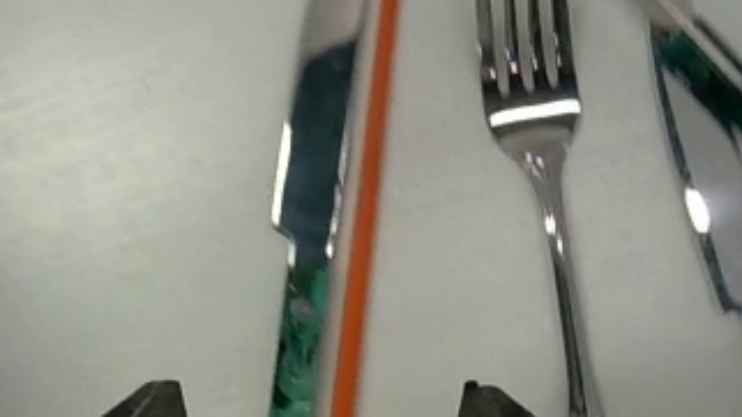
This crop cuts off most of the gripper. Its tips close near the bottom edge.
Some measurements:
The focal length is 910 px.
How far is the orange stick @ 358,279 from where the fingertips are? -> 11.2 centimeters.
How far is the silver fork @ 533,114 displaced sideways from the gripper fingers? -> Right by 5.9 centimeters.
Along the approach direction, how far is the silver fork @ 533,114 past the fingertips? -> 11.8 centimeters.
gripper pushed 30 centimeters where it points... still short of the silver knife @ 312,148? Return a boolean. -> False
